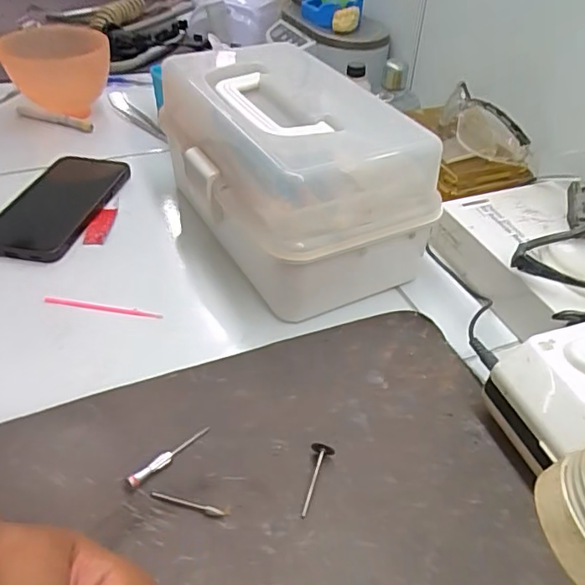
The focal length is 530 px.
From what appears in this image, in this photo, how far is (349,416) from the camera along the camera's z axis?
1.157 ft

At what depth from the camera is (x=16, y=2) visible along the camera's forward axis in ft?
3.266

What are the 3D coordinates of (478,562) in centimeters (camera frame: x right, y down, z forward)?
(10.2, 14.8, 27.7)

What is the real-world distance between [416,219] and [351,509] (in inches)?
8.56

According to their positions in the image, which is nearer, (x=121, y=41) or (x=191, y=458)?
(x=191, y=458)

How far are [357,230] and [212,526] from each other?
0.218m

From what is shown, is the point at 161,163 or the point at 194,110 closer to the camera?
the point at 194,110

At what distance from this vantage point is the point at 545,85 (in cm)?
113.0

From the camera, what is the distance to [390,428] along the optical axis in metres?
0.347

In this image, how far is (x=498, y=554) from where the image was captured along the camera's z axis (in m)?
0.282

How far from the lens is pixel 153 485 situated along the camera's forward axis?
0.309 m

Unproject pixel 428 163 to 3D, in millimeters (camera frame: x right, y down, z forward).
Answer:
(102, -95, 395)

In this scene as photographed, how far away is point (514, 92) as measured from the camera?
3.741 ft

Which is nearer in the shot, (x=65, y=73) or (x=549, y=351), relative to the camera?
(x=549, y=351)

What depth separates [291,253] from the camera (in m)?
0.366

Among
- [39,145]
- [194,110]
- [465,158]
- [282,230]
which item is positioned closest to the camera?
[282,230]

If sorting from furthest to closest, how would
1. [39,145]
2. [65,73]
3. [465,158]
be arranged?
[39,145] > [65,73] > [465,158]

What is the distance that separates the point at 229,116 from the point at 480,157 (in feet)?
0.844

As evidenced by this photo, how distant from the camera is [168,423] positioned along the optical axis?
0.343 meters

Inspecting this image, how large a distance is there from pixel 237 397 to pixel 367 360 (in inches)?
3.92

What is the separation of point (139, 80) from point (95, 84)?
125mm

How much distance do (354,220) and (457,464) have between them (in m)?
0.180

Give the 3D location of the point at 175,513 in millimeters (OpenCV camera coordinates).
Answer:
(-66, 126, 298)
